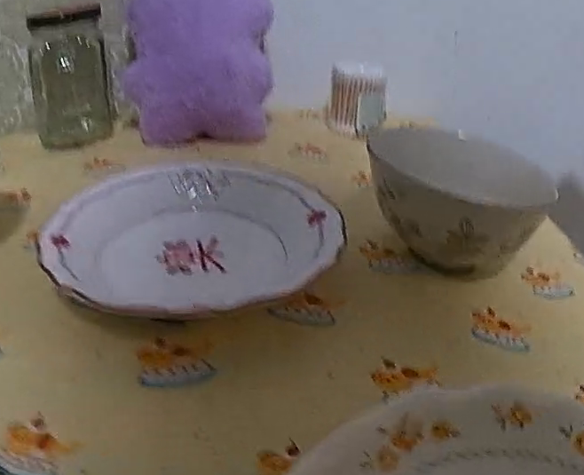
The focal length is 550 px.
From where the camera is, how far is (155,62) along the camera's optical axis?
48.1cm

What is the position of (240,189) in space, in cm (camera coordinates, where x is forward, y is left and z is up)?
(37.8, 3.5, 3.4)

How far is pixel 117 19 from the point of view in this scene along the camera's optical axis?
53.9 cm

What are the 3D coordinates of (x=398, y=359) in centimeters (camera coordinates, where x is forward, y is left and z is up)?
(27.1, -5.5, -6.0)

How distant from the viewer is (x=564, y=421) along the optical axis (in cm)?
20.5

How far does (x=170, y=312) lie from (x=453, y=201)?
0.159 m

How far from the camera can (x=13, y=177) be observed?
451 mm

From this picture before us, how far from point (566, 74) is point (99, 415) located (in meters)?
0.719

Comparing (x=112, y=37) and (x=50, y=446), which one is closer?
(x=50, y=446)

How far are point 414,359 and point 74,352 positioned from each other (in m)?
0.175

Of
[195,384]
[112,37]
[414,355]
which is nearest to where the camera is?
[195,384]

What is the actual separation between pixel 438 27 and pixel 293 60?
0.180 metres

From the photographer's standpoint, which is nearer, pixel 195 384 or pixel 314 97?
pixel 195 384

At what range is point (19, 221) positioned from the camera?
37.8 cm

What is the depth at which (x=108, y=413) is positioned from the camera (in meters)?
0.225

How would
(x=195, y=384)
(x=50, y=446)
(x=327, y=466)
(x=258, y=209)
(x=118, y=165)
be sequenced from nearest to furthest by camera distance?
(x=327, y=466) → (x=50, y=446) → (x=195, y=384) → (x=258, y=209) → (x=118, y=165)

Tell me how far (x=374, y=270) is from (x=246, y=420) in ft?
0.482

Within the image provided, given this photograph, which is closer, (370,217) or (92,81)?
(370,217)

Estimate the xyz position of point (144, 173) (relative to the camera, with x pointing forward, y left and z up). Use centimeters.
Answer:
(37.7, 10.2, 4.9)

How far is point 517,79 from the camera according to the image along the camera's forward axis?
2.179 ft

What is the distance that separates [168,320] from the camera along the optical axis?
284 millimetres

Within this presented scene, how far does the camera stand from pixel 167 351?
0.263 meters
